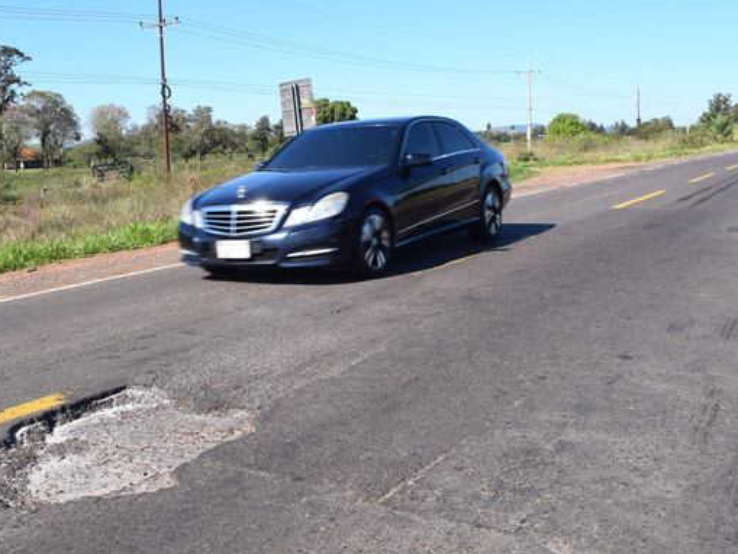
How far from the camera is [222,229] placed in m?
8.30

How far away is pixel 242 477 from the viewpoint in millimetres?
3673

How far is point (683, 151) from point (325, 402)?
62711mm

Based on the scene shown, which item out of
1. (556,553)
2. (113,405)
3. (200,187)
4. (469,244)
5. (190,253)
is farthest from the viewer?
(200,187)

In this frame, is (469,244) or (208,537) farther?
(469,244)

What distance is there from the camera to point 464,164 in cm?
1063

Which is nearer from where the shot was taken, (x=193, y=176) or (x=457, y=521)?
(x=457, y=521)

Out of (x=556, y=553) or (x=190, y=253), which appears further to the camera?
(x=190, y=253)

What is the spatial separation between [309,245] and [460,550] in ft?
17.0

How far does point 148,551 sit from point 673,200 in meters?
16.4

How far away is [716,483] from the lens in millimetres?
3747

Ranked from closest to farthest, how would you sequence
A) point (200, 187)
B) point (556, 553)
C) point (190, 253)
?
1. point (556, 553)
2. point (190, 253)
3. point (200, 187)

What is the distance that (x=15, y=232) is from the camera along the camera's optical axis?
49.4 ft

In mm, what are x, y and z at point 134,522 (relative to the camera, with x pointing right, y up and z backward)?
(-913, -956, -3249)

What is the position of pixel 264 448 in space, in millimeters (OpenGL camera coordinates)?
(-493, -810, -3990)

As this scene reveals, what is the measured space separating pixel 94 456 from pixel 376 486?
136cm

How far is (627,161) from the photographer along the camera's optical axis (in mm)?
45515

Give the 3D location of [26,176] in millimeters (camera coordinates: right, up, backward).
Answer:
(-24561, 7256, -59537)

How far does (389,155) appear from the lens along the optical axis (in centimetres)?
930

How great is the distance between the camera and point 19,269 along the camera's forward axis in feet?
35.6

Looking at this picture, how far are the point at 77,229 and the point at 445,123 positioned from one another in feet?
25.6

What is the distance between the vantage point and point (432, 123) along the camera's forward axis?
1038 cm

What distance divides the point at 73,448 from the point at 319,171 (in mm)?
5360
